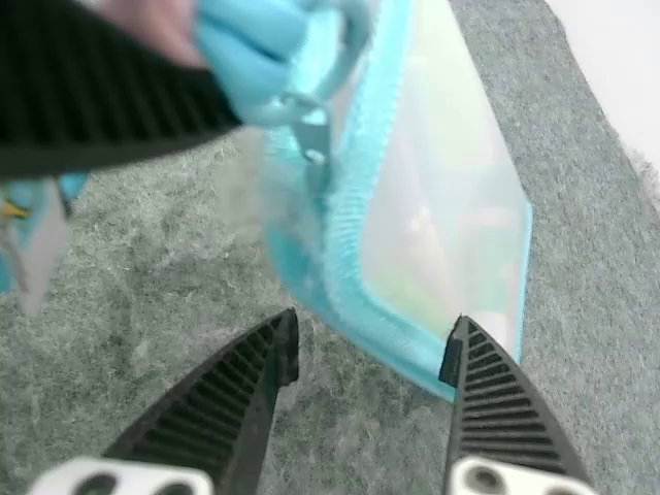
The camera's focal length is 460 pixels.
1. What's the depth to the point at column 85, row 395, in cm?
17.9 centimeters
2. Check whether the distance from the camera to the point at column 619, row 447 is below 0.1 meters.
no
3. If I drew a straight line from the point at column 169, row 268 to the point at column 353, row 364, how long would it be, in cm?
9.6 centimeters
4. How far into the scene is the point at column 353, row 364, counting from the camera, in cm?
22.5 centimeters
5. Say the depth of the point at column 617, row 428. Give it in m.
0.285 meters
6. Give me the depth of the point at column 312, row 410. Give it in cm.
21.1 centimeters
